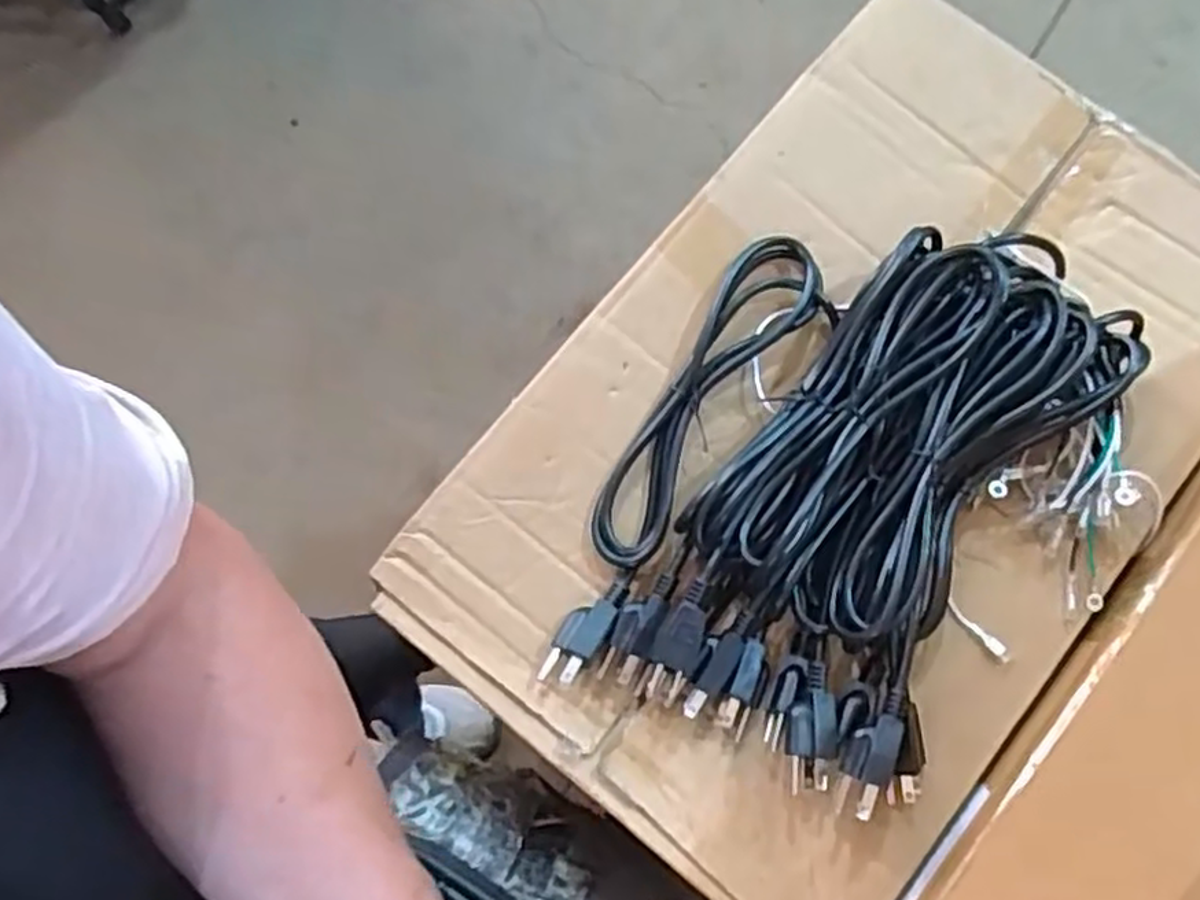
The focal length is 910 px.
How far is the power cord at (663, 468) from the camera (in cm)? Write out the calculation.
Edges: (819, 269), (537, 674)
Physical size ≈ 29.4 cm
Size in pixels = √((819 - 537)² + (674 - 269)²) = 494 px
Depth = focal length · physical size / size in pixels = 910 · 29.4 / 494 = 54.2 cm
